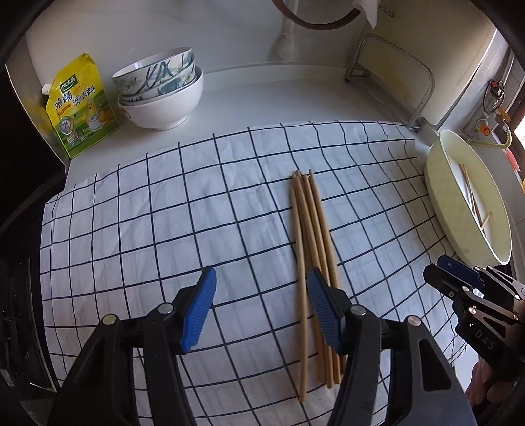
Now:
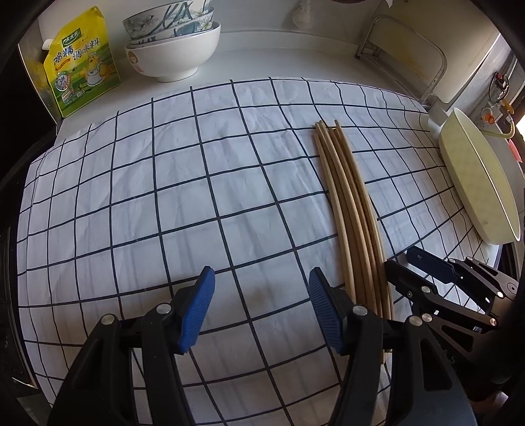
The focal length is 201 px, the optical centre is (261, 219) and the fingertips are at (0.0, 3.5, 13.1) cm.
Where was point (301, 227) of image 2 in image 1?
[266, 276]
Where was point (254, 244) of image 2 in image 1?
[229, 289]
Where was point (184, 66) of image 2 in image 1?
[172, 118]
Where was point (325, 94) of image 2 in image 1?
[302, 139]
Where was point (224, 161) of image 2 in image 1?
[206, 219]
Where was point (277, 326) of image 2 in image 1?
[245, 349]
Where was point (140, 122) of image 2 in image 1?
[138, 178]
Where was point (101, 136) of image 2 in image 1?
[106, 188]
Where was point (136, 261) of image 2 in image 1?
[143, 299]
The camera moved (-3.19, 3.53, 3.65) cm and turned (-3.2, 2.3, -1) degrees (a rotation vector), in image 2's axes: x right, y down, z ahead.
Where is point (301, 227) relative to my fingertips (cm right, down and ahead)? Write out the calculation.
Match in image 1: (266, 276)
Lens distortion: small
Without the rotation = (266, 276) rotated by (3.2, -2.3, 1) degrees = (257, 264)
Shift in x = 257 - 301 = -44 px
Pixels from centre = 257 - 261 = -4 px
Depth = (focal length * move right - pixels from centre * move ahead) / shift = (201 * (-3.19) - (-4) * 3.65) / (-44) = (-641.19 - (-14.6)) / (-44) = -626.59 / (-44) = 14.2 cm
Right of the camera = (x - centre x) * depth / focal length = (301 - 261) * 14.2 / 201 = 2.8 cm
Down from the camera = (y - centre y) * depth / focal length = (227 - 219) * 14.2 / 201 = 0.6 cm
From the fingertips = (right, down, depth) - fingertips = (2.8, 0.6, 14.2) - (0.0, 3.5, 13.1) = (2.8, -2.9, 1.1) cm
Between the fingers? no
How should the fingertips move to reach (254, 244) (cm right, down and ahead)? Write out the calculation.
Match in image 1: (229, 289)
Lens distortion: small
Without the rotation = (229, 289) rotated by (3.2, -2.3, 1) degrees = (220, 276)
Shift in x = 220 - 254 = -34 px
Pixels from centre = 220 - 261 = -41 px
Depth = (focal length * move right - pixels from centre * move ahead) / shift = (201 * (-3.19) - (-41) * 3.65) / (-34) = (-641.19 - (-149.65)) / (-34) = -491.54 / (-34) = 14.5 cm
Right of the camera = (x - centre x) * depth / focal length = (254 - 261) * 14.5 / 201 = -0.5 cm
Down from the camera = (y - centre y) * depth / focal length = (244 - 219) * 14.5 / 201 = 1.8 cm
From the fingertips = (right, down, depth) - fingertips = (-0.5, 1.8, 14.5) - (0.0, 3.5, 13.1) = (-0.5, -1.7, 1.4) cm
Between the fingers? no
